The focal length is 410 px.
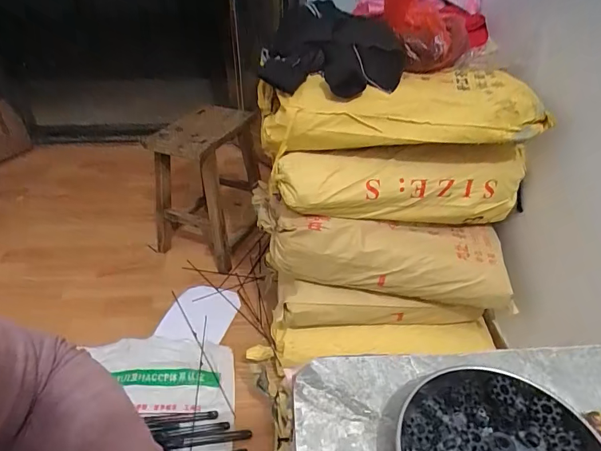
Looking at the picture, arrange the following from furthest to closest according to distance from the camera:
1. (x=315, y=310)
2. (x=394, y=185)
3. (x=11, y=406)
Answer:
(x=315, y=310)
(x=394, y=185)
(x=11, y=406)

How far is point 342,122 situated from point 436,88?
227 mm

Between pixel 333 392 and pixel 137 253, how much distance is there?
1629 millimetres

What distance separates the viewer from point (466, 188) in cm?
100.8

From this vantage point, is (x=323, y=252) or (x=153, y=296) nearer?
(x=323, y=252)

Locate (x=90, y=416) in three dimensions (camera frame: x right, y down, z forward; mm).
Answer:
(-134, 122, 265)

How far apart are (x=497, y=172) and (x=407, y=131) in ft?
0.895

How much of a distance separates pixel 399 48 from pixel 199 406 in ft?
3.582

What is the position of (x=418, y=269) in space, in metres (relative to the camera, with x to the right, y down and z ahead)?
(0.294, 0.110, 1.030)

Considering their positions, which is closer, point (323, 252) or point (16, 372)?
point (16, 372)

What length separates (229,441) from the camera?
108.7 centimetres

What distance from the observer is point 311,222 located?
1020mm

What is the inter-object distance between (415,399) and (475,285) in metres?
0.804

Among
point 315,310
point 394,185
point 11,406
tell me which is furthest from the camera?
point 315,310

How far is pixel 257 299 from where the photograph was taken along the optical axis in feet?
5.093

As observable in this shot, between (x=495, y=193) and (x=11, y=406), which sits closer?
(x=11, y=406)

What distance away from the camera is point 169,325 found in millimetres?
1415

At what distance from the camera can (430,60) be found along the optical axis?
0.932m

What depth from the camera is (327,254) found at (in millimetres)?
1018

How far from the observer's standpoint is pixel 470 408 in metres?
0.304

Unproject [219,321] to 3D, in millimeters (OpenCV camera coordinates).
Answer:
(-281, 335, 1440)

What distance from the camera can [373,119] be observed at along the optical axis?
912 millimetres

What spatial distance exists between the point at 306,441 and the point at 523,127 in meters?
0.849
